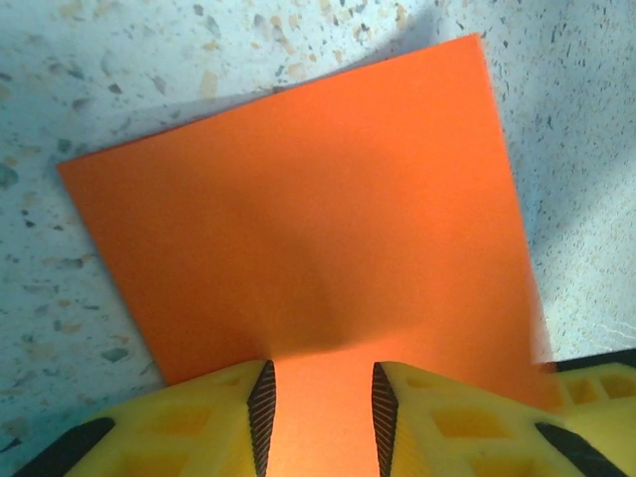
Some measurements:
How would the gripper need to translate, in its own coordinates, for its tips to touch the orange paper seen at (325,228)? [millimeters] 0 mm right / 33 mm up / 16 mm forward
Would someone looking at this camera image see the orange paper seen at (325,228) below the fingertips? no
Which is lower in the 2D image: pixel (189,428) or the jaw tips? pixel (189,428)
